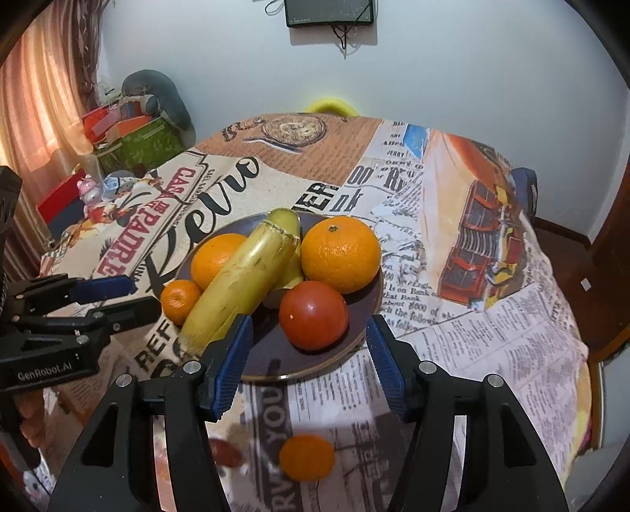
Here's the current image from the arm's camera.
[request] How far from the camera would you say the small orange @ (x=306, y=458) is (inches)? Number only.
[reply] 4
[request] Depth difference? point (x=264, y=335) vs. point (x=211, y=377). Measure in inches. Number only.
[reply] 5
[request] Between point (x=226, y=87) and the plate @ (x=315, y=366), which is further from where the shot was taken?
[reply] point (x=226, y=87)
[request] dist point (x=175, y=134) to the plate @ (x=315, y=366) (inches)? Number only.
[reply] 66
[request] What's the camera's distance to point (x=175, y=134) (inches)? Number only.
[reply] 50
